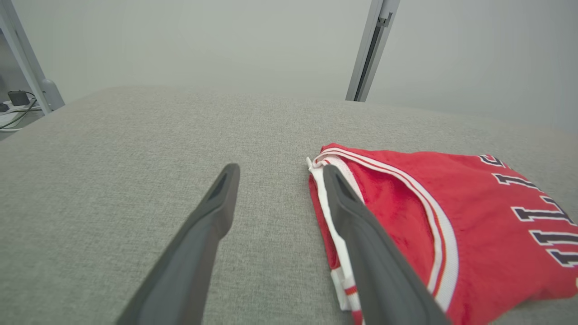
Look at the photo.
Q1. Is the spot at pixel (216, 229) more than 5 centimeters from where the picture was taken? (Y/N)
A1. Y

Q2. Quick one: depth of the spot at pixel (349, 242), in cm?
A2. 7.6 centimeters

Q3. How much farther off is the spot at pixel (421, 42) than the spot at pixel (127, 200), in cm?
A3. 43.7 centimeters

Q4. Could you check which is nearer to the camera, the spot at pixel (482, 90) or the spot at pixel (358, 127)?
A4. The spot at pixel (358, 127)

Q5. distance camera the spot at pixel (520, 209)
(in cm)
A5. 16.4 centimeters

